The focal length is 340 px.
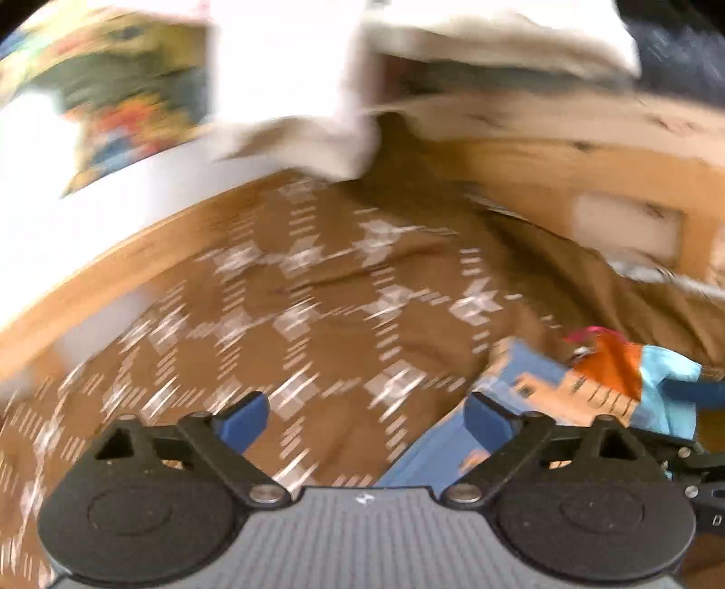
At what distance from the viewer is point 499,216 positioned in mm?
333

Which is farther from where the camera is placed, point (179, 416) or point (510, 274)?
point (510, 274)

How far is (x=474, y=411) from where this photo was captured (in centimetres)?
12.4

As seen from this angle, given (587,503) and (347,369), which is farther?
(347,369)

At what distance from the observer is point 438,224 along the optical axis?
31.0 centimetres

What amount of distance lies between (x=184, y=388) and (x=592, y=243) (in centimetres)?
49.7

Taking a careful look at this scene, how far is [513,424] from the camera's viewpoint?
0.315 feet

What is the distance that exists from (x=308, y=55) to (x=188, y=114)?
1.061ft

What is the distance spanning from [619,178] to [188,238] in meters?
0.513

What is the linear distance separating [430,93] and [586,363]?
16.09 inches

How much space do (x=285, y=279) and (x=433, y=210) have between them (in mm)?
160

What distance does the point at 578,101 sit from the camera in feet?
0.881

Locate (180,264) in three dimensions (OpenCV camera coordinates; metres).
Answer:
(-0.226, -0.061, 0.362)

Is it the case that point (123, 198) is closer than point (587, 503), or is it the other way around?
point (587, 503)

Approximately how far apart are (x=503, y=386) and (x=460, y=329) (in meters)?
0.053

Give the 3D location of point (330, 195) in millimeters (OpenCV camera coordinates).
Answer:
(-34, -113, 305)

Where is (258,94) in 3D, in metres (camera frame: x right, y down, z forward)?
(-0.067, -0.136, 0.168)

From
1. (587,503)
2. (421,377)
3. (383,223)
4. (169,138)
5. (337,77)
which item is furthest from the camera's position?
(169,138)

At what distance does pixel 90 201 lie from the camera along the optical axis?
0.309m

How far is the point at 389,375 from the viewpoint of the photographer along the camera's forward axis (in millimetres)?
230

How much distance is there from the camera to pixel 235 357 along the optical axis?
288mm

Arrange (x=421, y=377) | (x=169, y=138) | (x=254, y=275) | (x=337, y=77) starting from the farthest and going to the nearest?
(x=169, y=138)
(x=254, y=275)
(x=421, y=377)
(x=337, y=77)

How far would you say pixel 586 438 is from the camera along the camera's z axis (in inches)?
2.76
